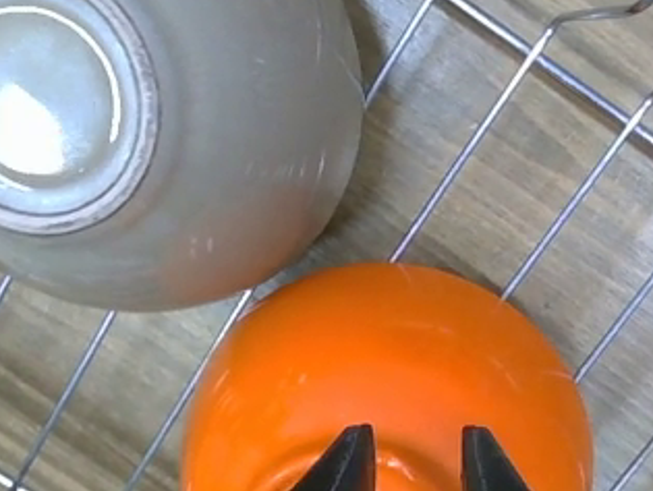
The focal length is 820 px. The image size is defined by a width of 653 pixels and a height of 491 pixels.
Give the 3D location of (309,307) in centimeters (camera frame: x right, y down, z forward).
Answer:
(-0.4, 1.6, 21.0)

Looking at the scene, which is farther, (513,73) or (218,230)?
(513,73)

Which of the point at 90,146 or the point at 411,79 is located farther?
the point at 411,79

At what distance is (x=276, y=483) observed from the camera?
0.186 m

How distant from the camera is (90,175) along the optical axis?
0.172 m

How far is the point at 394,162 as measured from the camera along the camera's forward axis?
0.248 meters

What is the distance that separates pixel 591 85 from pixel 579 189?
30 millimetres

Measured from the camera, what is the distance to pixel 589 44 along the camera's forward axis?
0.758ft

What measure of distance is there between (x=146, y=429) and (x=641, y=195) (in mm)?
177

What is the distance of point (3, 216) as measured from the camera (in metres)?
0.179

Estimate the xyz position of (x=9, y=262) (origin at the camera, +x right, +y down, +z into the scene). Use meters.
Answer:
(-0.070, 0.004, 0.194)

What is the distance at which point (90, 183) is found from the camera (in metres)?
0.173

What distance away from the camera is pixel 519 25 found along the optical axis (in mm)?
235

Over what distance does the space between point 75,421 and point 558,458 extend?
16.8 centimetres

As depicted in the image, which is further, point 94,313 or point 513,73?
point 94,313

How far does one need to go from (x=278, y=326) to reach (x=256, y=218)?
3.6cm

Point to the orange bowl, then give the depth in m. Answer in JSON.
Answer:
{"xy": [405, 376], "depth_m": 0.188}

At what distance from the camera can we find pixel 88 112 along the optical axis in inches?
6.72
